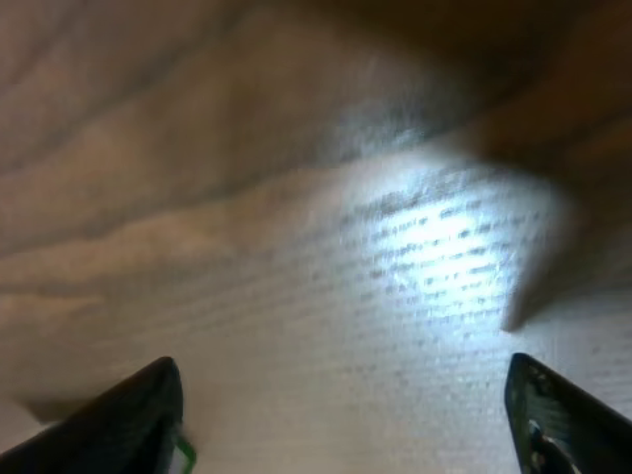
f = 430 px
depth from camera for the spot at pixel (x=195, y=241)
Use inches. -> Depth: 4.6 inches.
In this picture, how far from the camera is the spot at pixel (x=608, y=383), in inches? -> Roughly 4.0 inches.
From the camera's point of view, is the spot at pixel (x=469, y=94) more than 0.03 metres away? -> yes
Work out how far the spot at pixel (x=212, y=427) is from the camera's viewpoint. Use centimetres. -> The depth is 17.0 centimetres.
